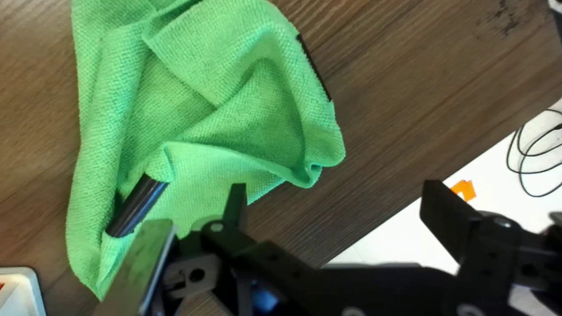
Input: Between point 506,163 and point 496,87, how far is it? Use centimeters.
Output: 95.2 centimeters.
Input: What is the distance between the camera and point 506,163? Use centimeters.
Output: 103.3 centimeters.
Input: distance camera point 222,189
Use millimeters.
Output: 244 millimeters.
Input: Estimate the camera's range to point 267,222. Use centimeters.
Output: 28.2 centimeters.
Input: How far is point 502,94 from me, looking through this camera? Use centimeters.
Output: 26.2 centimeters.
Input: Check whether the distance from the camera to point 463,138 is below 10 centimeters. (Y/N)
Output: N.
